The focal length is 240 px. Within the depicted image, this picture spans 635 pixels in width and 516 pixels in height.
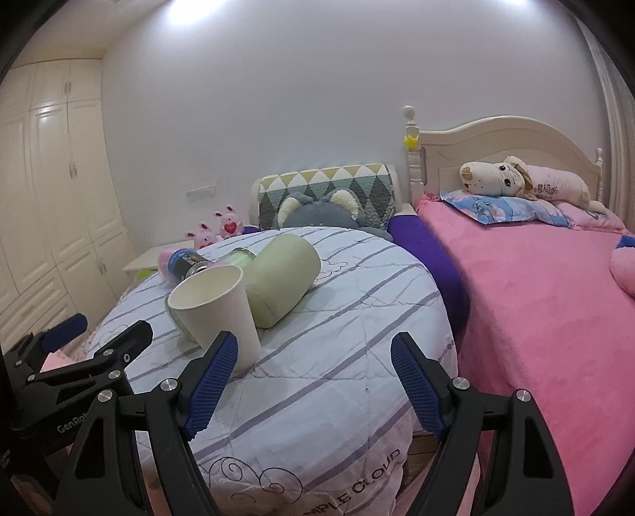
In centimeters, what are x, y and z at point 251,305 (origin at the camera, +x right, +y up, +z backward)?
(-6.4, -3.5, -24.8)

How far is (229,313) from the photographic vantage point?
0.18 meters

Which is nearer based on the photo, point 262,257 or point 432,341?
point 432,341

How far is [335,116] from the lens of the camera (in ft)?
3.52

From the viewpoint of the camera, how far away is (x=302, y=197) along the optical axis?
104.8 centimetres

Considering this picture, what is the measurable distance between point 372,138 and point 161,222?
5.083ft

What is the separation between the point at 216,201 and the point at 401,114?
3.903 feet

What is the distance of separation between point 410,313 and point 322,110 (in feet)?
3.93

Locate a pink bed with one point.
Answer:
(536, 302)

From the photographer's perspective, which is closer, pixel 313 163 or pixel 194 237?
pixel 194 237

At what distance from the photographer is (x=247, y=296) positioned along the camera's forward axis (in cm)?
24.2

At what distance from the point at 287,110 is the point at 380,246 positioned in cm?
108.8

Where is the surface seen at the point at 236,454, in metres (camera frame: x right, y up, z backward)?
(-0.055, -0.132, -0.135)

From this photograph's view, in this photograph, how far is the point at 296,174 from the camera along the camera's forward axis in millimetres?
1190

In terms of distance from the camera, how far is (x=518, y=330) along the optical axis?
0.36 metres

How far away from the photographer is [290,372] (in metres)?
0.20

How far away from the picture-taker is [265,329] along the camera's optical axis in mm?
266

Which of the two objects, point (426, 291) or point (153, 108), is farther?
point (153, 108)
